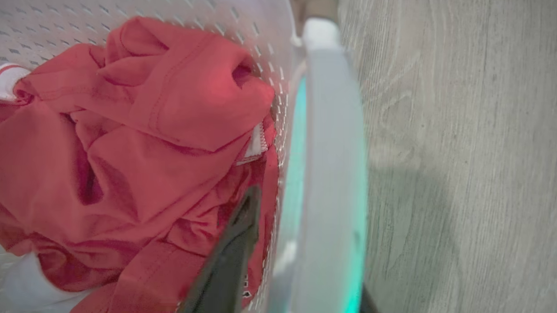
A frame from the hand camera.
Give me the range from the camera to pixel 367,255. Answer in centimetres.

21.4 centimetres

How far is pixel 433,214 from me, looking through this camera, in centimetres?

21.2 centimetres

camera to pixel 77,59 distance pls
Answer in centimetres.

15.1 centimetres

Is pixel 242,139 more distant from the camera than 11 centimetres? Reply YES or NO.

YES

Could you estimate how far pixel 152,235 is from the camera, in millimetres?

149 millimetres

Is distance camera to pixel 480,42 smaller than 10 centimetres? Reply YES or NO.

NO

